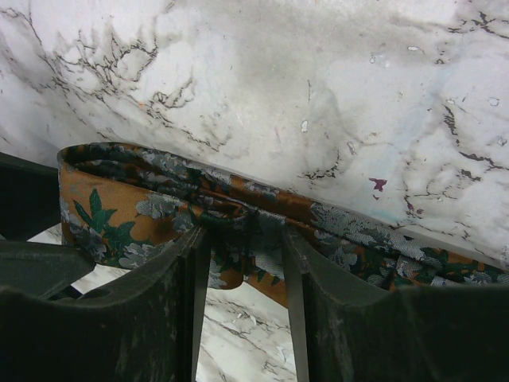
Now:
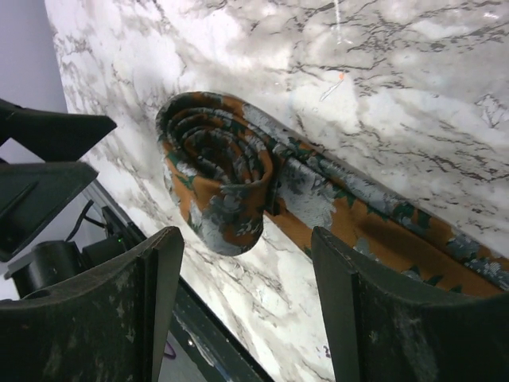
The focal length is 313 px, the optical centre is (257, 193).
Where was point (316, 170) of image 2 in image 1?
moved
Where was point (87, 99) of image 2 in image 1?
out of view
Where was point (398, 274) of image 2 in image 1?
on the gripper
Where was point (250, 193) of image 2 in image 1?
moved
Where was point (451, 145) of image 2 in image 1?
out of view
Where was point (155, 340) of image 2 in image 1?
on the gripper
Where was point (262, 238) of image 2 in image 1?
hidden
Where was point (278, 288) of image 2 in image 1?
hidden
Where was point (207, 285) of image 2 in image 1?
hidden
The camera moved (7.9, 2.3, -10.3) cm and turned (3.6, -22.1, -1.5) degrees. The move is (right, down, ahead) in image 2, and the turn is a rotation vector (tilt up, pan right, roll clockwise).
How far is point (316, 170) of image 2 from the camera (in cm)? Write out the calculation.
In image 1: it moved, so can't triangulate
Depth by eye ≈ 16.9 cm
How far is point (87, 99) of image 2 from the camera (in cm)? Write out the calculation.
In image 1: out of view, so can't triangulate
Depth by eye ≈ 45.5 cm
